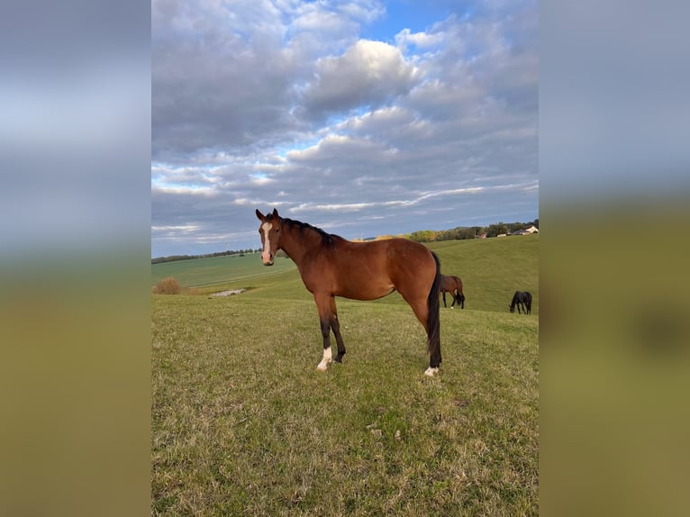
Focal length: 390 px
Estimate the camera's range to the bay horse near (357,276). Use metres. No need to be exact. Digits only.
4.6

